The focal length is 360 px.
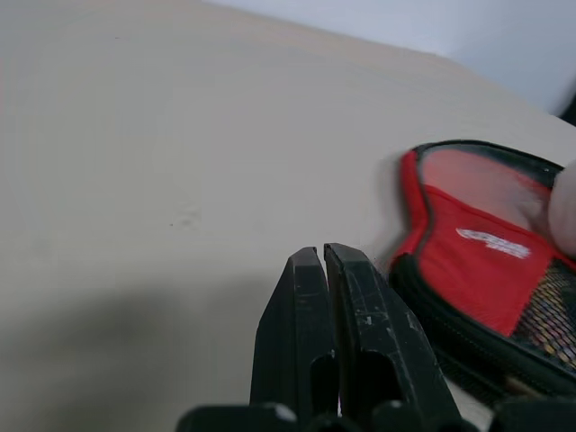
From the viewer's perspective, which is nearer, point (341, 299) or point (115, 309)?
point (341, 299)

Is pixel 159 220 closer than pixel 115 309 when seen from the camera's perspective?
No

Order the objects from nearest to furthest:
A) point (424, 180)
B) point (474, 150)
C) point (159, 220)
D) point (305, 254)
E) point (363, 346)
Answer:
point (363, 346) < point (305, 254) < point (159, 220) < point (424, 180) < point (474, 150)

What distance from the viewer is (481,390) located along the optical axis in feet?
0.437

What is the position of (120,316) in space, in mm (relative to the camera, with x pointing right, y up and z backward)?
(-58, -34, -122)

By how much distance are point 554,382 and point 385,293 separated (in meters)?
0.098

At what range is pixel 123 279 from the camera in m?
0.133

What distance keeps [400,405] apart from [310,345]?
0.054 ft

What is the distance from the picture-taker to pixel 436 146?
0.297 meters

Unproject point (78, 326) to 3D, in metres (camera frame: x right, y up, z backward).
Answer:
(-0.068, -0.035, -0.115)

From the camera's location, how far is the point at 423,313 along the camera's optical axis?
0.141m

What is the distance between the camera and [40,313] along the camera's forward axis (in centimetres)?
11.5

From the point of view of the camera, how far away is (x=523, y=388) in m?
0.125

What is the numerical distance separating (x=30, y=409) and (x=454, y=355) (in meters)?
0.139

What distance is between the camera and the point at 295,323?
0.065 meters

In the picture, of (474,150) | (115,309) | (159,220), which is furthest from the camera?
(474,150)

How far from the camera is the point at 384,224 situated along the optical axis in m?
0.210

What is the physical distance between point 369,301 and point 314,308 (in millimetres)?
11

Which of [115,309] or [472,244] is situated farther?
[472,244]

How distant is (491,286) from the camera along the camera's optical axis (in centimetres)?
16.8

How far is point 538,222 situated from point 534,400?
25.1 centimetres

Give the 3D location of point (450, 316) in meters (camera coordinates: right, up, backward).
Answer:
(0.062, -0.038, -0.136)
